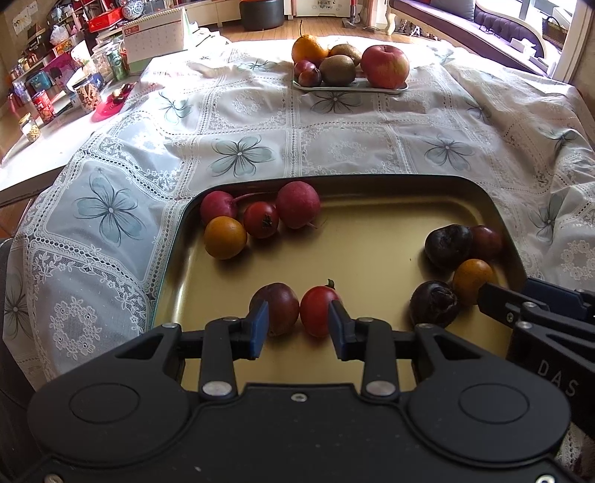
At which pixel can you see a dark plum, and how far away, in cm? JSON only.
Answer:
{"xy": [277, 312], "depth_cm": 19.2}

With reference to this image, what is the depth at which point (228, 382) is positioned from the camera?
0.207ft

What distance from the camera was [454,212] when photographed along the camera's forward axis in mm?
265

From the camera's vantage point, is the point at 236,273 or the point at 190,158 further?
the point at 190,158

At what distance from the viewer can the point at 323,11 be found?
204.5 centimetres

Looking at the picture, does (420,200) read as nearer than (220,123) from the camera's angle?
Yes

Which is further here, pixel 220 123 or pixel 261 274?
pixel 220 123

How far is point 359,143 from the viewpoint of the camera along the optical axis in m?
0.331

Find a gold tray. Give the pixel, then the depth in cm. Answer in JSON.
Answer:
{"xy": [372, 238], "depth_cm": 25.4}

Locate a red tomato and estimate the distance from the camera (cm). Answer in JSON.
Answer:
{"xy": [320, 310], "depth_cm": 19.0}

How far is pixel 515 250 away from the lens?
0.197 metres

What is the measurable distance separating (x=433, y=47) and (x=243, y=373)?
98.1 centimetres

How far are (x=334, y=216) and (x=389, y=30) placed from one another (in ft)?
8.050

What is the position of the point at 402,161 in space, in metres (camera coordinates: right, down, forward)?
(0.121, -0.096, 0.306)

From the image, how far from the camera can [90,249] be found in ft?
0.599

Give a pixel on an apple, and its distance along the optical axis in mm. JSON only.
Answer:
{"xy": [385, 67], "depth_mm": 335}

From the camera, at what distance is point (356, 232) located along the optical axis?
0.849 feet

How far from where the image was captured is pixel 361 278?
234 millimetres

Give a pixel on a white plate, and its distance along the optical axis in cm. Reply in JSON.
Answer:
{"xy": [350, 86], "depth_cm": 38.7}

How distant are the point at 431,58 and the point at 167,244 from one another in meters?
0.812

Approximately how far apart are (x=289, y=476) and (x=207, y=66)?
1.921ft

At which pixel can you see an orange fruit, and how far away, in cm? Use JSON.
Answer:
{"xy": [225, 237], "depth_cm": 22.8}

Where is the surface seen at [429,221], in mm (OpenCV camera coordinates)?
(131, -22, 261)
